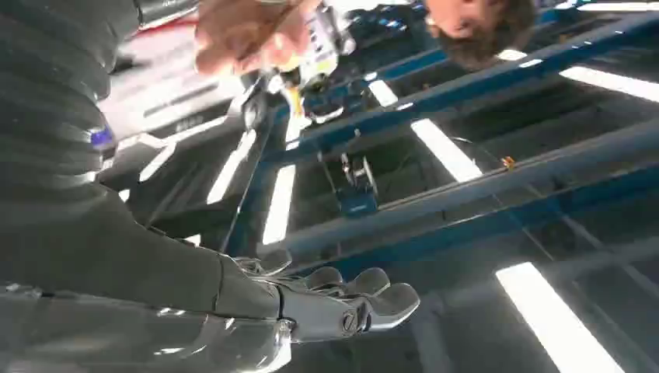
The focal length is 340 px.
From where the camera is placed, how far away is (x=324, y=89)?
246.6cm

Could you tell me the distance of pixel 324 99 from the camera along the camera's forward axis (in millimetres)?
2493
